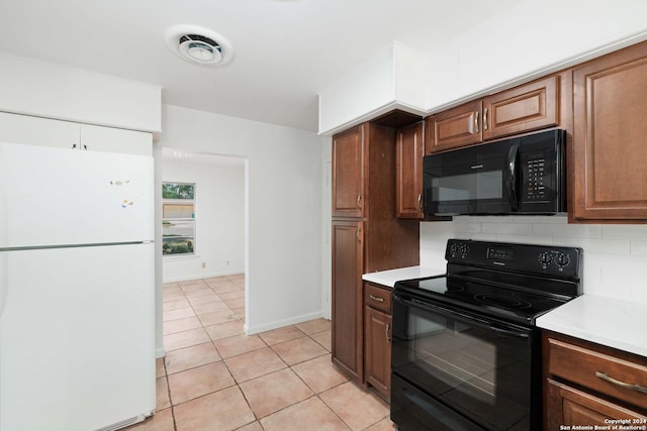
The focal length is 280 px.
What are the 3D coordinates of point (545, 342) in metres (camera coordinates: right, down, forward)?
(0.95, 0.54, 1.19)

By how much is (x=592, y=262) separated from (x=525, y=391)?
2.84 ft

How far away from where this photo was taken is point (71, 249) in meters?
1.66

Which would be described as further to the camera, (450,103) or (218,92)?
(218,92)

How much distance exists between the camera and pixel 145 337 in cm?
185

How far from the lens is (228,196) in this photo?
641 centimetres

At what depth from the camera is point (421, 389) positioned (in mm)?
1646

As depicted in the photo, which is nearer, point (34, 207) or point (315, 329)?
point (34, 207)

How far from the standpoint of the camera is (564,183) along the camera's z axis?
139cm

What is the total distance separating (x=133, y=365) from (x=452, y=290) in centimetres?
206

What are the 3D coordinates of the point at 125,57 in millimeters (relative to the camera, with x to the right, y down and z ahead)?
(-1373, -1103, 1943)

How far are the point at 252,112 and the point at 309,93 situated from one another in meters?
0.79

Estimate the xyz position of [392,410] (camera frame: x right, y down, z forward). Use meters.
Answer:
(0.44, 1.25, 1.80)

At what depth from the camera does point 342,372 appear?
243cm

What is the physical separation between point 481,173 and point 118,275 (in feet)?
7.68

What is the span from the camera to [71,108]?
81.1 inches

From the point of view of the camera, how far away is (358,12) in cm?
152

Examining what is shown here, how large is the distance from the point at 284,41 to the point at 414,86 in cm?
91

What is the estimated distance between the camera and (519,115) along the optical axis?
156cm

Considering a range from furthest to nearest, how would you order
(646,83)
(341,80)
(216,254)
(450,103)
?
(216,254) → (341,80) → (450,103) → (646,83)

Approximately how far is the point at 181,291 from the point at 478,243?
196 inches

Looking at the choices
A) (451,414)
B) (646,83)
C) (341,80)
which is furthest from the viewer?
(341,80)

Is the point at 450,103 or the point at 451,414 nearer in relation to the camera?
the point at 451,414
